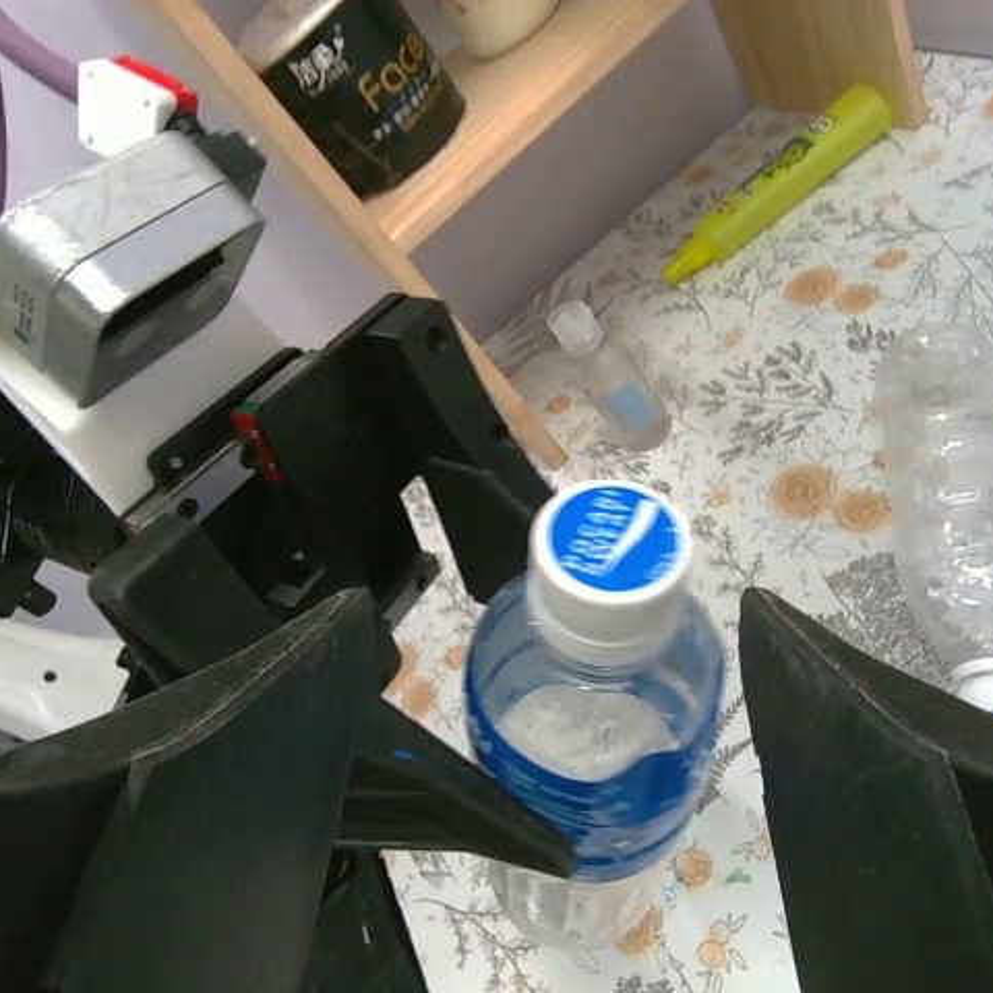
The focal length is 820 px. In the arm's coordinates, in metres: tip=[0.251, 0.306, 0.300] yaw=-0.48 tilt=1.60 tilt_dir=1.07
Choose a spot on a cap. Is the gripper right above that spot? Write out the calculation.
Cap: at (609, 563)
Where the gripper would land: (566, 622)
Offset right in the image ≈ 0.012 m
Offset up in the image ≈ 0.006 m
Image right, in the arm's axes = (cos(yaw), sin(yaw)) = (cos(-0.48), sin(-0.48)) = (0.887, -0.462)
Image up, in the arm's axes = (-sin(yaw), cos(yaw)) = (0.462, 0.887)
Move = offset right · image right + offset up · image up = 0.012 · (0.887, -0.462) + 0.006 · (0.462, 0.887) = (0.013, 0.000) m
Goal = tip + move = (0.251, 0.306) + (0.013, 0.000) = (0.264, 0.306) m
Distance to move = √(0.013² + 0.000²) = 0.013 m
Lined up (within 0.02 m)? 0.013 < 0.02, so yes
